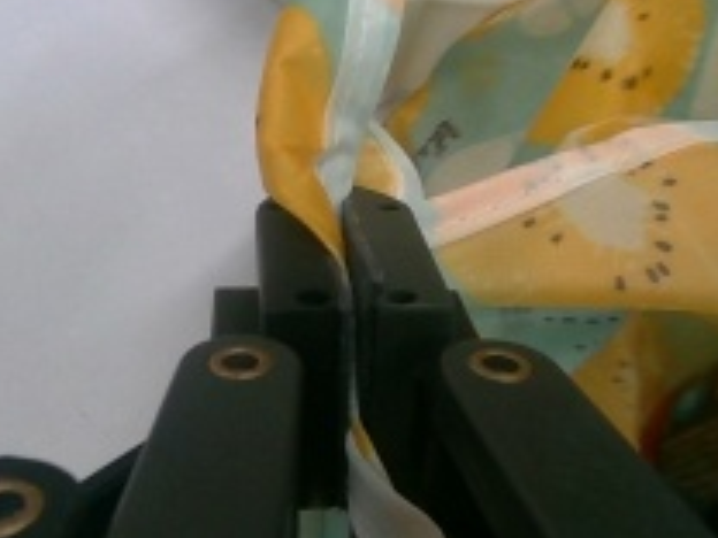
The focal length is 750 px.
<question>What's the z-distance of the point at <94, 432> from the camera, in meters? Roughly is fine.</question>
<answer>~0.15 m</answer>
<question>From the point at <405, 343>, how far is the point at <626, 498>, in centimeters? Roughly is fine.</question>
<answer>~3 cm</answer>
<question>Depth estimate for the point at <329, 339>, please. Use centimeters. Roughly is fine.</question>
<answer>~9 cm</answer>
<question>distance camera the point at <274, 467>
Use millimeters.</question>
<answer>~63 mm</answer>
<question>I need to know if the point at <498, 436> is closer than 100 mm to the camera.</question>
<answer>yep</answer>
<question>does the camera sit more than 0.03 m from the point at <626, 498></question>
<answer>yep</answer>
